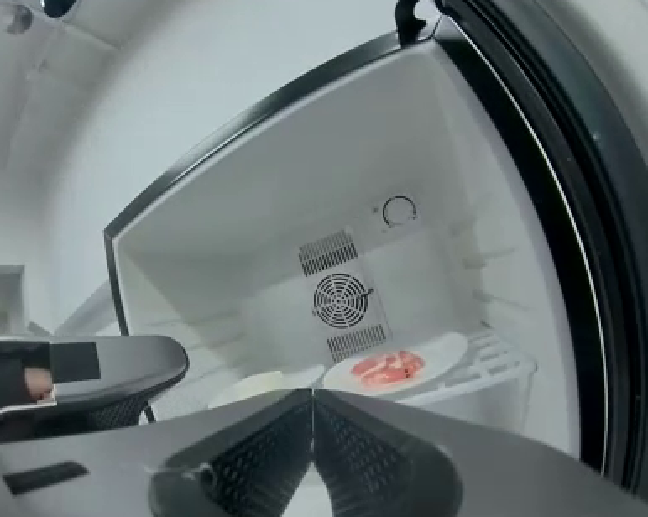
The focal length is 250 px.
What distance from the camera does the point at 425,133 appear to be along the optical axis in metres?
0.22

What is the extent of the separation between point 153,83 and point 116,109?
0.36 m

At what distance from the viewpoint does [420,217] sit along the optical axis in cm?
33.5

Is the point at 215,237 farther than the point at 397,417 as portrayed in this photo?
Yes

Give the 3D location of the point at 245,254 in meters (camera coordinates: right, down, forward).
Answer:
(-0.134, -0.008, 0.426)

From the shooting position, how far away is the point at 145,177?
0.88m

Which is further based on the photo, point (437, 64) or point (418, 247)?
point (418, 247)

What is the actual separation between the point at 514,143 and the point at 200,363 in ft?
1.27

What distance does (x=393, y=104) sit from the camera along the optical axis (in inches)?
7.19

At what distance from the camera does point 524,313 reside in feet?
0.50

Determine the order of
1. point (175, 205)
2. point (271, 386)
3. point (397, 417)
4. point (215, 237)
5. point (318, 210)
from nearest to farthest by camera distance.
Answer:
point (397, 417) < point (175, 205) < point (271, 386) < point (215, 237) < point (318, 210)

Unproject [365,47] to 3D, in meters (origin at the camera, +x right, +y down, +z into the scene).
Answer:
(0.031, -0.152, 0.154)

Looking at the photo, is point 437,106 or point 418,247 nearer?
point 437,106

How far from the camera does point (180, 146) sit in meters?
0.80

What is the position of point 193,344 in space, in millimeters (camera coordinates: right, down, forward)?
(-173, 115, 304)

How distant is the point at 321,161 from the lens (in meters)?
0.24

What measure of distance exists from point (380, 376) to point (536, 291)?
0.498 ft

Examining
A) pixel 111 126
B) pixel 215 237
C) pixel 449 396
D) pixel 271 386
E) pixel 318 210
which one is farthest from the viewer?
pixel 111 126

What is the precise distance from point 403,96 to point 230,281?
1.206 ft

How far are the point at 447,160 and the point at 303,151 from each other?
0.13 meters

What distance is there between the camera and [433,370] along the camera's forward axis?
0.21 metres

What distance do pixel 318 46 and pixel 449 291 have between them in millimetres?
746

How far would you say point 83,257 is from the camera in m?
1.13
